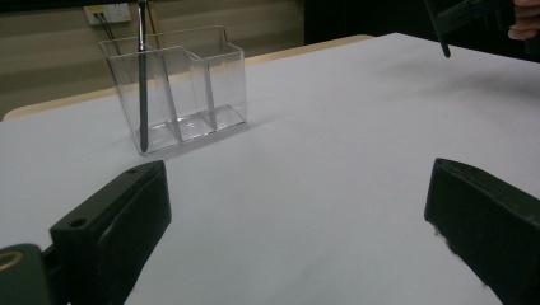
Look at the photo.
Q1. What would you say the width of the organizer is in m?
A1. 0.13

